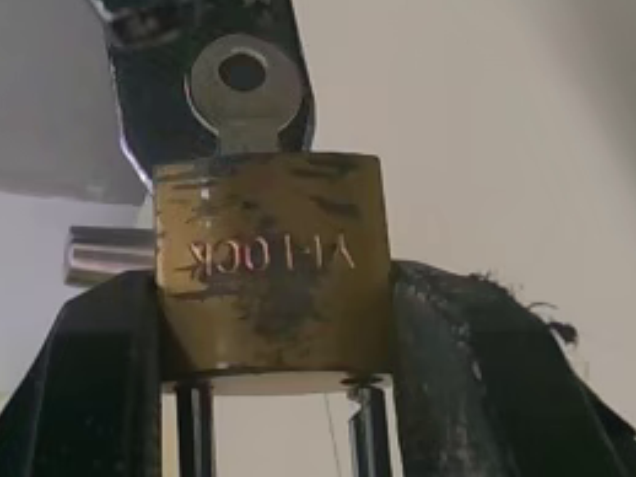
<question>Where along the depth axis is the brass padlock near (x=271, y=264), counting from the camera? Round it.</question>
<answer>Somewhere near 10 centimeters.</answer>
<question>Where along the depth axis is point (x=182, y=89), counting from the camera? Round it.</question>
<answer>Somewhere near 11 centimeters.</answer>
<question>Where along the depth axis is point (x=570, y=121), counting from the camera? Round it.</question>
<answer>Somewhere near 26 centimeters.</answer>
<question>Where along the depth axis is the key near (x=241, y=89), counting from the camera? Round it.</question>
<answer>Somewhere near 11 centimeters.</answer>
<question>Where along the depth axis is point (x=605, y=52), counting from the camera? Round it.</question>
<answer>Somewhere near 25 centimeters.</answer>
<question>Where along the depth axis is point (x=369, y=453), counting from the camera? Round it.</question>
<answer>Somewhere near 10 centimeters.</answer>
